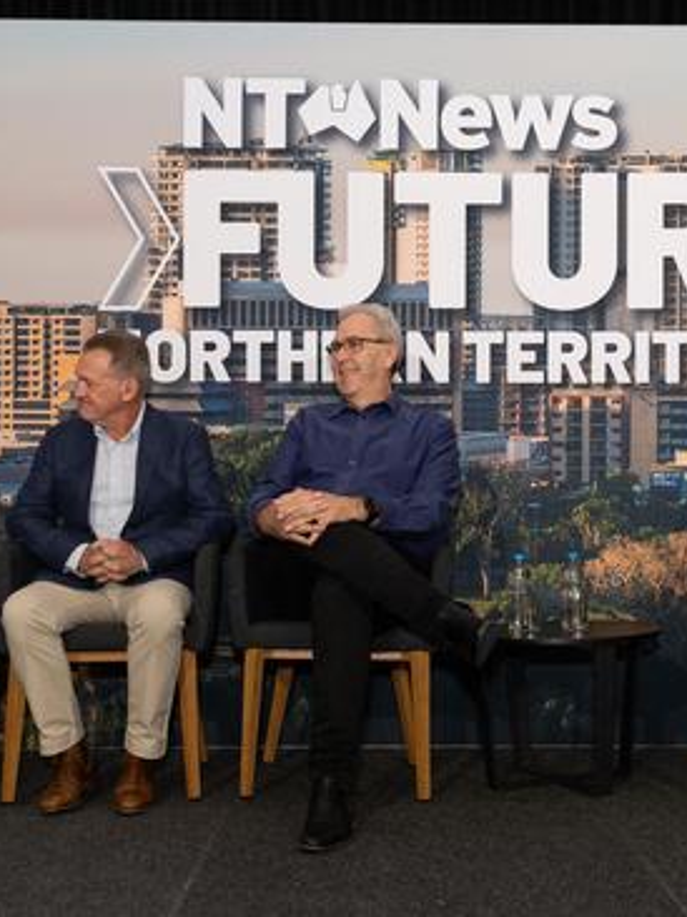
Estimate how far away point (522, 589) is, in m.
4.73
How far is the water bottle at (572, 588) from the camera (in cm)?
502.7
